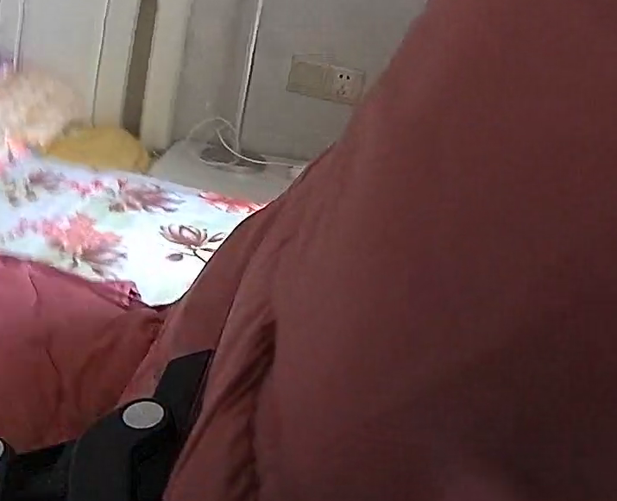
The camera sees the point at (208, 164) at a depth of 45.4 inches.
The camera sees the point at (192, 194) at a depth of 25.2 inches.
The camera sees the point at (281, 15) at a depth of 45.2 inches.
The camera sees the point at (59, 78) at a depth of 46.1 inches.
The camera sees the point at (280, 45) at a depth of 46.4 inches.
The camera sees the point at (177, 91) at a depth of 47.8 inches.
